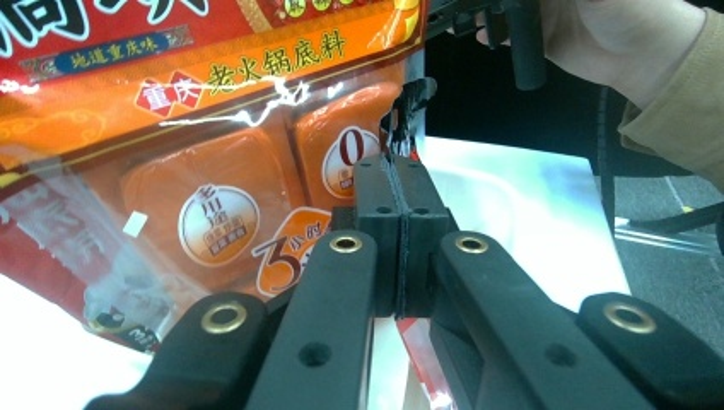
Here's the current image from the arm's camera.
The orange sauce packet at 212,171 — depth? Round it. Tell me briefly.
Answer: 14 cm.
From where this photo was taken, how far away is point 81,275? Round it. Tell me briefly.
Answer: About 17 cm from the camera.
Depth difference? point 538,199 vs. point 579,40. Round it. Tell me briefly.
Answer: 6 cm farther.
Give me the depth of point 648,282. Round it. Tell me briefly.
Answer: 106 cm or so.
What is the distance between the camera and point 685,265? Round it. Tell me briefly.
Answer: Maybe 110 cm.
